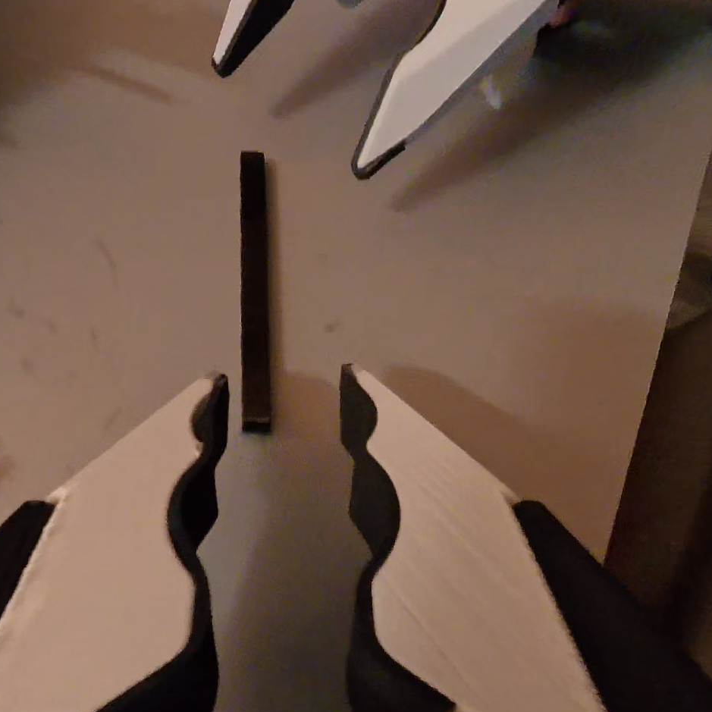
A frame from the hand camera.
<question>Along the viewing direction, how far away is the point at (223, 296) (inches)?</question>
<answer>about 7.6 inches</answer>
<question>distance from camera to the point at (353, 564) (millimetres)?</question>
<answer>about 159 millimetres</answer>
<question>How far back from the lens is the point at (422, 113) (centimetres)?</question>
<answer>about 18.1 centimetres</answer>
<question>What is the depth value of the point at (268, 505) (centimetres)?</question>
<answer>about 16.2 centimetres</answer>
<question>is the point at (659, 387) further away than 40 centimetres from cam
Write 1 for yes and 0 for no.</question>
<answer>0</answer>
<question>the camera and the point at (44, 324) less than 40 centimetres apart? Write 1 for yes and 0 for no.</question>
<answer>1</answer>
